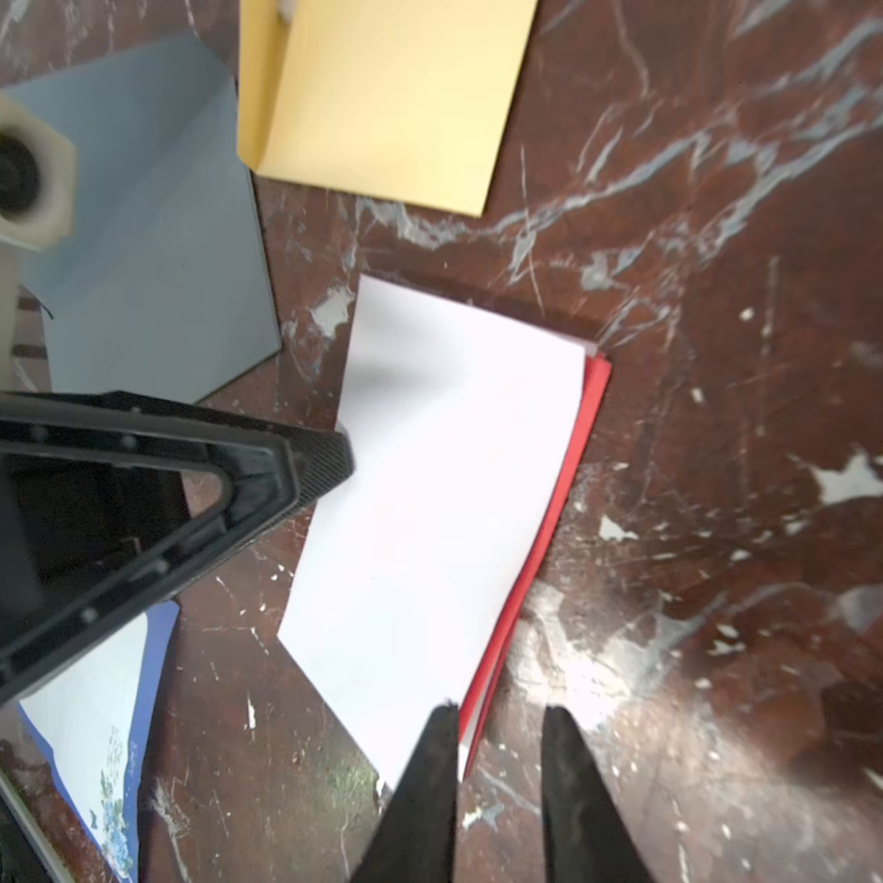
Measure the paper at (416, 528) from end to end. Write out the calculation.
Physical size ≈ 14.0 cm
Edges: (355, 740), (480, 310)
Size in pixels = sqrt((480 - 355)^2 + (740 - 310)^2) = 448 px
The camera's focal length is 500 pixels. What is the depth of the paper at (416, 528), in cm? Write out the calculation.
Depth = focal length * physical size / size in pixels = 500 * 14.0 / 448 = 15.6 cm
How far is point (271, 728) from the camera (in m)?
0.20
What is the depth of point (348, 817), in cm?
17.6
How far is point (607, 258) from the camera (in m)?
0.12
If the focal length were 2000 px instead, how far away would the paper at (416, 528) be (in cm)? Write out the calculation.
Depth = focal length * physical size / size in pixels = 2000 * 14.0 / 448 = 62.5 cm
